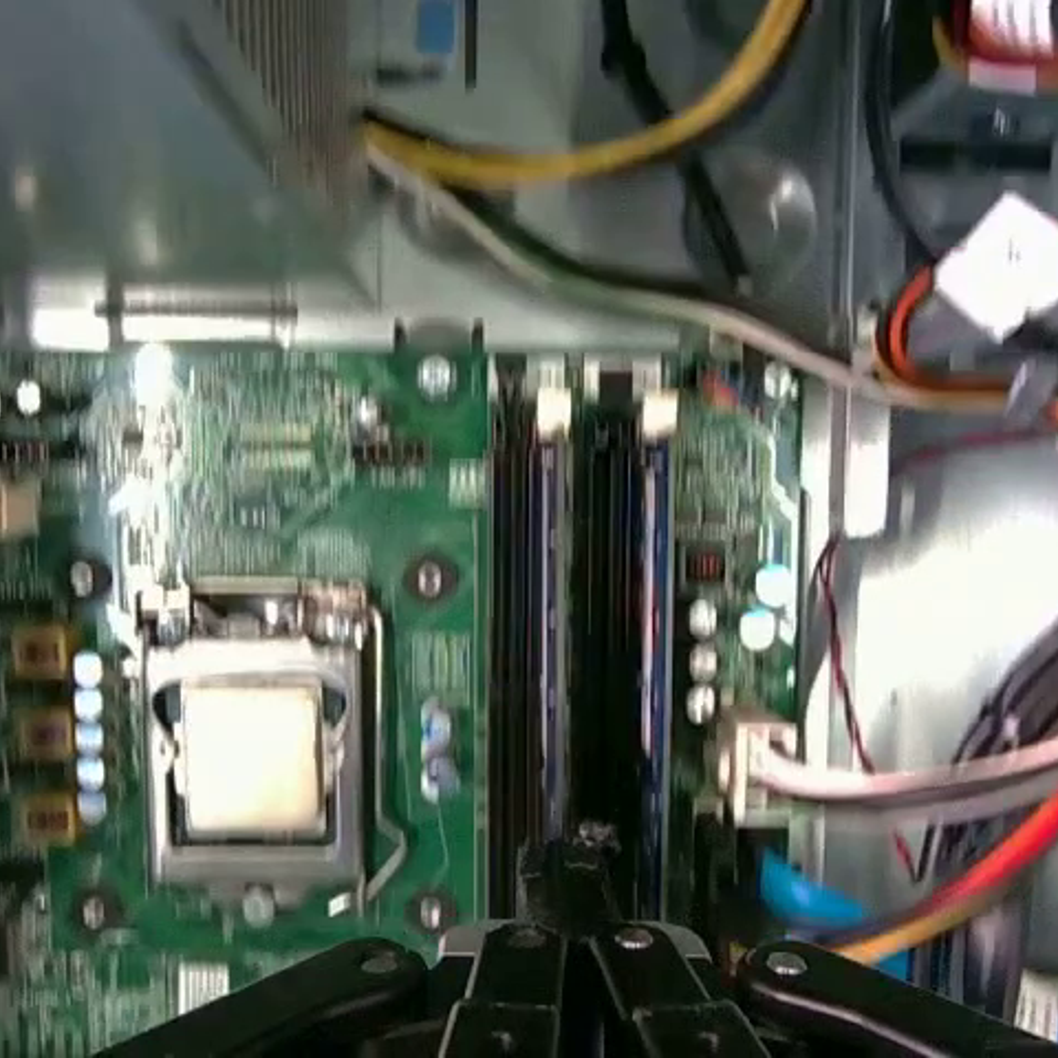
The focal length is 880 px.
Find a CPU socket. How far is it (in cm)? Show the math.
Location: (261, 710)
Endpoints: (262, 580), (262, 884)
Apparent span = 884 - 580 = 304 px
Actual span: about 6.7 cm
Distance from the camera = focal length * actual span / apparent span = 880 * 6.7 / 304 = 19.4 cm
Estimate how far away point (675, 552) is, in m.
0.184
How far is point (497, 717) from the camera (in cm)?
19.0
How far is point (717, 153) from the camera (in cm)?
19.5
